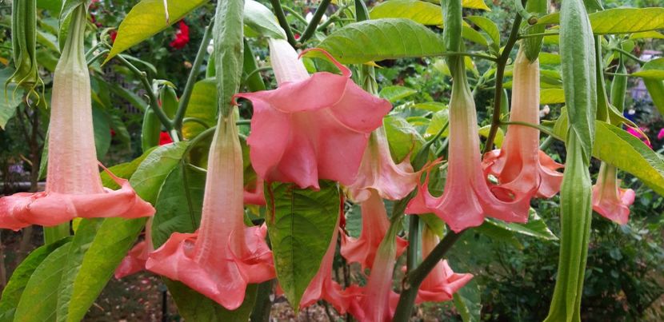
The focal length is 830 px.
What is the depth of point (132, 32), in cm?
99.4
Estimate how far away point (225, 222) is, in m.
0.878
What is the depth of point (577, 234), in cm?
72.3
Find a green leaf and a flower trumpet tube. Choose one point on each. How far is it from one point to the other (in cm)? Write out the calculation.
Green leaf: pixel (381, 41), depth ≈ 93.8 cm
Flower trumpet tube: pixel (219, 232), depth ≈ 87.1 cm
Difference in the image plane ≈ 27.4 cm
Depth difference = 93.8 - 87.1 = 6.7 cm
Distance = √(difference in the image plane² + depth difference²) = √(27.4² + 6.7²) = 28.2 cm
